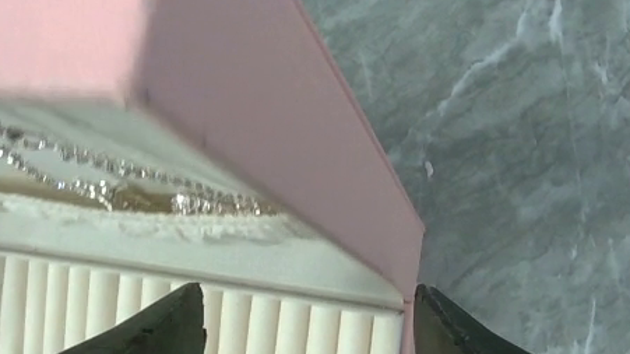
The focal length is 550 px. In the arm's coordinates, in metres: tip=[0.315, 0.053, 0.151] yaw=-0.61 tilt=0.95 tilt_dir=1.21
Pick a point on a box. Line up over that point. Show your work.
Box: pixel (109, 93)
Spot straight below the gripper: (370, 284)
Error right in the picture ≈ 0.023 m (measured parallel to the ground, though from here the point appears left of the landing spot)
Error up in the picture ≈ 0.027 m
Picture right, in the arm's axes = (cos(yaw), sin(yaw)) = (cos(-0.61), sin(-0.61)) = (0.820, -0.573)
Picture up, in the arm's axes = (-sin(yaw), cos(yaw)) = (0.573, 0.820)
Move = error right × picture right + error up × picture up = 0.023 × (0.820, -0.573) + 0.027 × (0.573, 0.820) = (0.034, 0.009) m
Goal = tip + move = (0.315, 0.053) + (0.034, 0.009) = (0.349, 0.062) m
Length of the move = √(0.034² + 0.009²) = 0.035 m
Lined up before the move (within 0.02 m)? 0.035 ≥ 0.02, so no
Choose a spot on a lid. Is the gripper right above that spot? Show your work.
Lid: pixel (143, 24)
Spot straight below the gripper: (370, 284)
Error right in the picture ≈ 0.025 m (measured parallel to the ground, though from here the point appears left of the landing spot)
Error up in the picture ≈ 0.032 m
Picture right, in the arm's axes = (cos(yaw), sin(yaw)) = (cos(-0.61), sin(-0.61)) = (0.820, -0.573)
Picture up, in the arm's axes = (-sin(yaw), cos(yaw)) = (0.573, 0.820)
Move = error right × picture right + error up × picture up = 0.025 × (0.820, -0.573) + 0.032 × (0.573, 0.820) = (0.039, 0.012) m
Goal = tip + move = (0.315, 0.053) + (0.039, 0.012) = (0.354, 0.065) m
Length of the move = √(0.039² + 0.012²) = 0.041 m
Lined up (within 0.02 m)? 0.041 ≥ 0.02, so no
